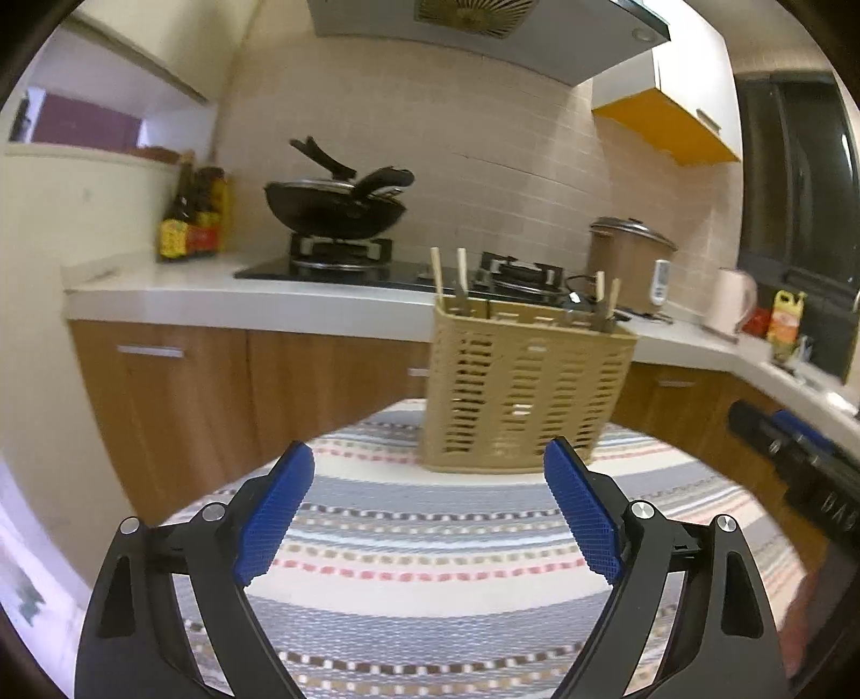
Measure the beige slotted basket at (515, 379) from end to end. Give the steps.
Actual span ≈ 16.3 cm
Edge pixels: (520, 472), (537, 305)
Apparent span = √((537 - 520)² + (472 - 305)²) = 168 px
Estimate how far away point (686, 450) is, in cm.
69.0
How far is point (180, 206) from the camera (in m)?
0.54
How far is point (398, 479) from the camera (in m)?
0.28
